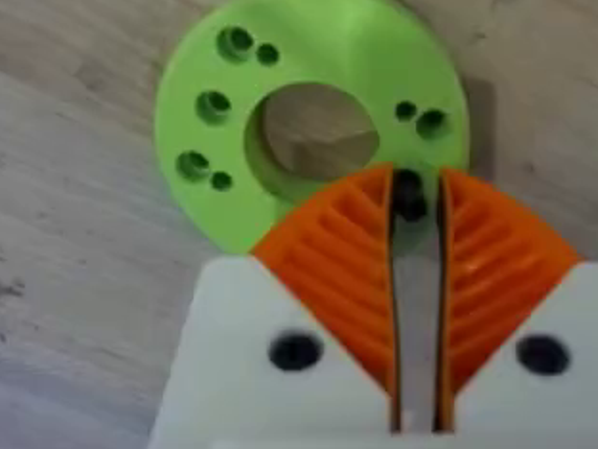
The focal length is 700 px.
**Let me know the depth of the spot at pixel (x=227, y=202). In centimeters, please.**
~20.7 cm.

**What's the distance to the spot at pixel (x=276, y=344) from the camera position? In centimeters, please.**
~14.8 cm.

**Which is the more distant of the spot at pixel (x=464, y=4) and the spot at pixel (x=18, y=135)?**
The spot at pixel (x=18, y=135).

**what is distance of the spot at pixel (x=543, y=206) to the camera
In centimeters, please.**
~21.5 cm.

